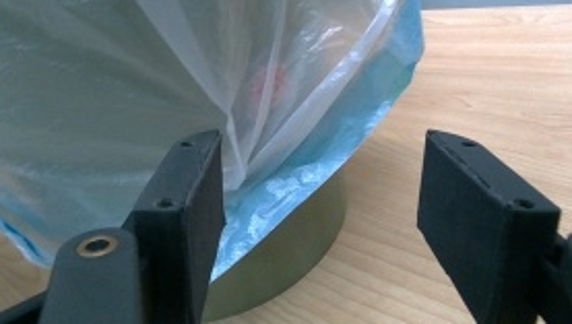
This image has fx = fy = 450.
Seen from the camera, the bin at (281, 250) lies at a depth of 229 millimeters.
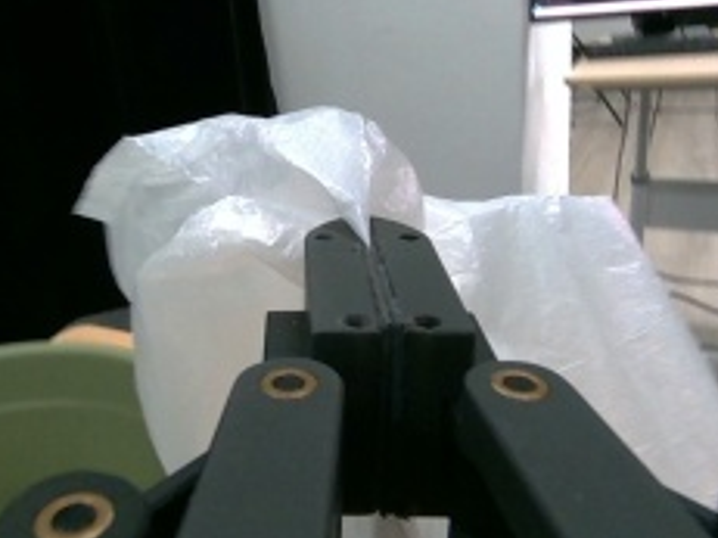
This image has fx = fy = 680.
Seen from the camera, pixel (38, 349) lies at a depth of 324 millimeters.
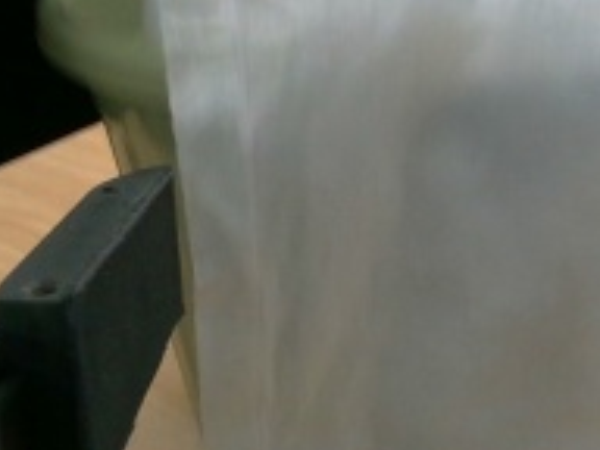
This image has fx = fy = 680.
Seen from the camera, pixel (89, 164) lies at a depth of 553 millimeters.
